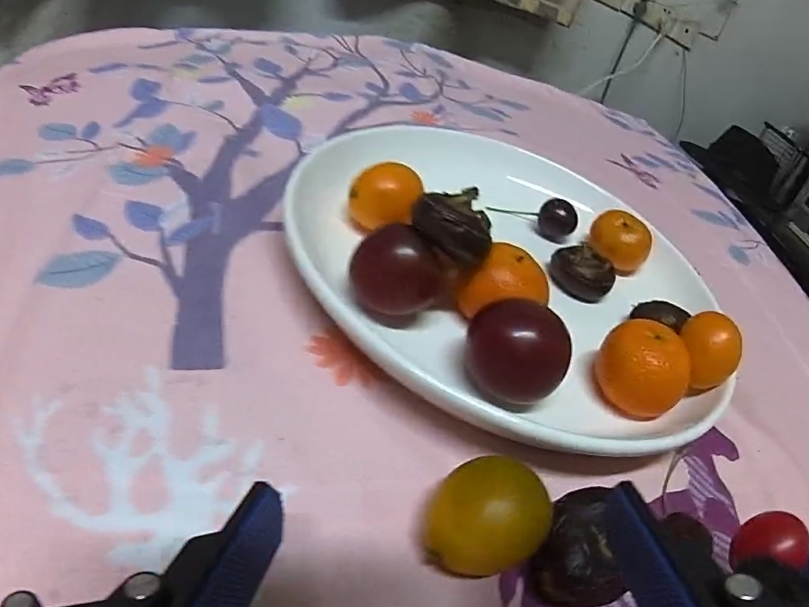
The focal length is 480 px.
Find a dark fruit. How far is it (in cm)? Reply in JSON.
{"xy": [519, 348], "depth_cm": 17.3}
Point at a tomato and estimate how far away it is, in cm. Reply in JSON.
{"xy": [775, 535], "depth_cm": 12.6}
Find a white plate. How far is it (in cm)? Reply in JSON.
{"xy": [519, 190], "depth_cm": 32.5}
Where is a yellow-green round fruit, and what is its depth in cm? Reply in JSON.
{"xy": [489, 514], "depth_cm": 13.7}
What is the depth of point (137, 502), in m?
0.130
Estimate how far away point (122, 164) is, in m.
0.234
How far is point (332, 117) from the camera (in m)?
0.337
